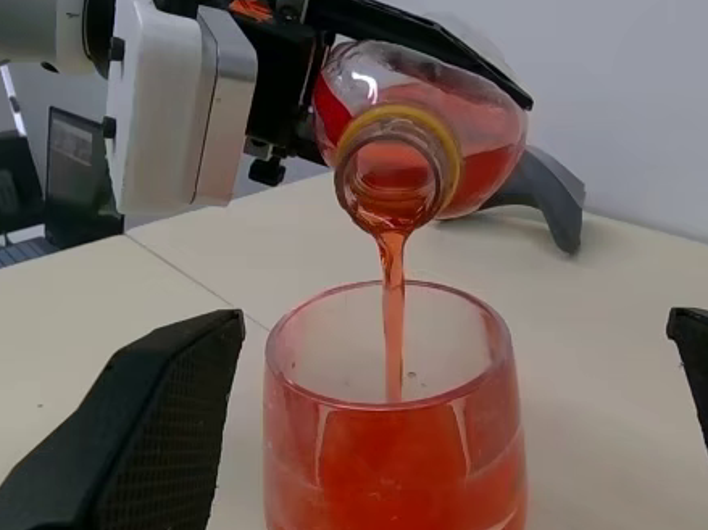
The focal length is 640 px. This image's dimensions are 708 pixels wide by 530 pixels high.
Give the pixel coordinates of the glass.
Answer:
(394, 479)

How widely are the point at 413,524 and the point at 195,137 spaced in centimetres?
11.4

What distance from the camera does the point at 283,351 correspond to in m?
0.17

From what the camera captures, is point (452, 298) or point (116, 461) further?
point (452, 298)

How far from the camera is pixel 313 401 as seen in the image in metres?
0.16

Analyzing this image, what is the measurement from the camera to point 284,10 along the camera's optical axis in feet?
0.61

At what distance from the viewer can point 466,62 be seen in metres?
0.20

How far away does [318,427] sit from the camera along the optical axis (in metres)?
0.16

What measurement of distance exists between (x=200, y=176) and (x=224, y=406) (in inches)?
3.71

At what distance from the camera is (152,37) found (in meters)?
0.15

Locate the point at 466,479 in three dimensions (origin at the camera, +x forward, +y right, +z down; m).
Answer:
(0.162, 0.029, 0.055)

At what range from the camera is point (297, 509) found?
168 millimetres

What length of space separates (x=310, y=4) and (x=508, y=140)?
7.2 cm

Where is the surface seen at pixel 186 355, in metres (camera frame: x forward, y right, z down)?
(0.078, -0.020, 0.011)

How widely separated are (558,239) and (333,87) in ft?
1.66

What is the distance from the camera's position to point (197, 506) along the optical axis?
8.2cm

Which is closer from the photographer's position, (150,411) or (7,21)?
(150,411)
